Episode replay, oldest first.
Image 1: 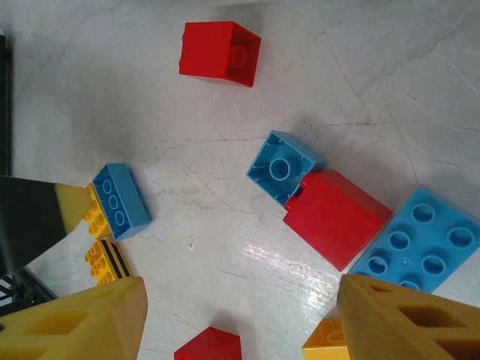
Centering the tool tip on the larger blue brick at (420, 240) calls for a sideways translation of 81 mm right.
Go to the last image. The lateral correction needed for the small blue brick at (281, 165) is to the right.
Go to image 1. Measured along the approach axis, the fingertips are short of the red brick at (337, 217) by 50 mm.
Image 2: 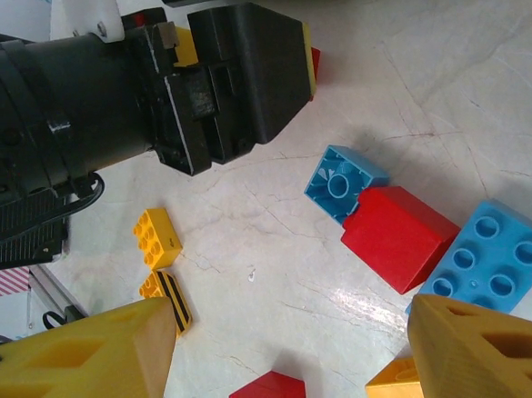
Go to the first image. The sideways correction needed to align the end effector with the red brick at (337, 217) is 46 mm right.
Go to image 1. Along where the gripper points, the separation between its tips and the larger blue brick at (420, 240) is 38 mm.
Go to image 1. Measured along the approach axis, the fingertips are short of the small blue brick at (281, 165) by 89 mm.
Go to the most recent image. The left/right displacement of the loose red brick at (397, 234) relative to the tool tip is 47 mm right.
